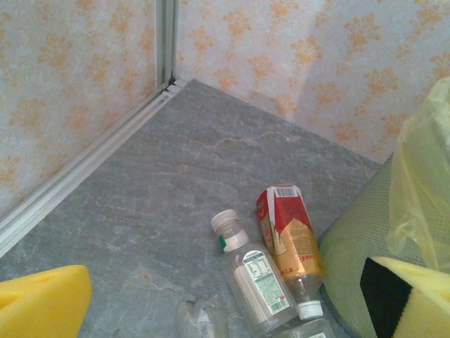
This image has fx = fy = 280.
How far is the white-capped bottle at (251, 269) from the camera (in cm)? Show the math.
True span ≈ 6.6 cm
Endpoints: (228, 282), (272, 259)
Span in the image = √((272 − 228)² + (282 − 259)²) = 50 px
Distance from the camera = focal length × true span ÷ span in the image = 280 × 6.6 ÷ 50 = 37.0 cm
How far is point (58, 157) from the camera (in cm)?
48.9
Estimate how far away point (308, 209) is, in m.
0.487
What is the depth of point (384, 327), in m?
0.082
